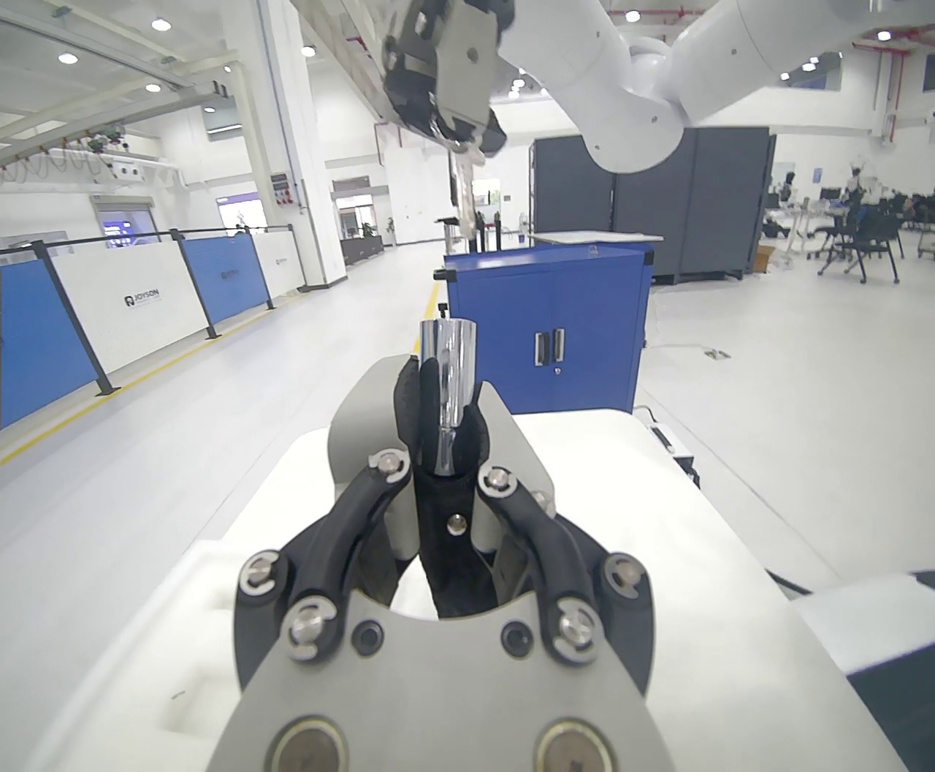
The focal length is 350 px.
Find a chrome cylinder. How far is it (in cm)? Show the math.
Position in the image: (449, 341)
Opposite edges: (448, 318), (448, 476)
Size in the image = 476 − 318 = 158 px
Actual size ≈ 5.1 cm
Depth = focal length × actual size / size in the image = 350 × 5.1 / 158 = 11.3 cm
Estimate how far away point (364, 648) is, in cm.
6.0
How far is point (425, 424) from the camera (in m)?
0.11
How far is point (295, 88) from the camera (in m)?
4.36
